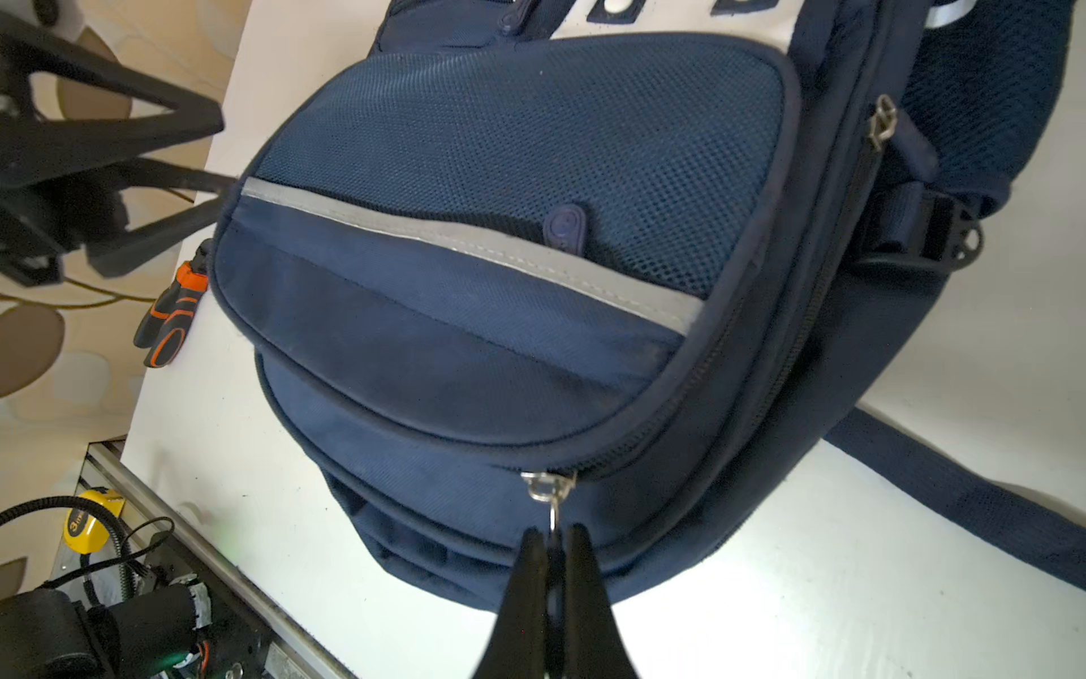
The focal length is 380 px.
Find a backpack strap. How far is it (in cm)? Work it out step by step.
Pixel: (997, 515)
Opposite edges: (951, 520), (975, 474)
Size in the image = √((975 - 951)² + (520 - 474)²) = 52 px
Actual size ≈ 2.2 cm
Distance = focal length · actual size / size in the image = 380 · 2.2 / 52 = 16.1 cm
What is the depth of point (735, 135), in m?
0.095
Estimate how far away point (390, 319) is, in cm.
13.1
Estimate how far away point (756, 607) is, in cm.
19.8
